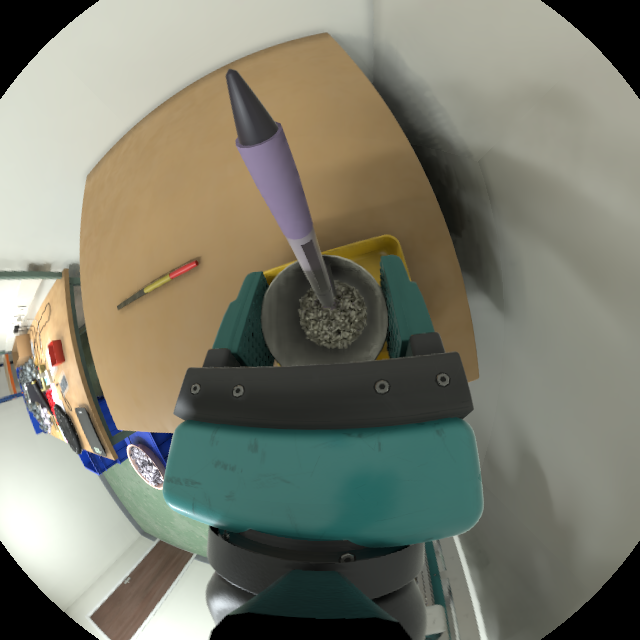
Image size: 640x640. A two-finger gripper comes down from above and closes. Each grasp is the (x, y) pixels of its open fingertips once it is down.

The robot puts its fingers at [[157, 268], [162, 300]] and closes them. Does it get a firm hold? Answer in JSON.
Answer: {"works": true}

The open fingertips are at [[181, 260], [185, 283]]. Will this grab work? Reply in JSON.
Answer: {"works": false, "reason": "off_balance"}

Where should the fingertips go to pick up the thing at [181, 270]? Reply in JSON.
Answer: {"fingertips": [[149, 278], [153, 299]]}

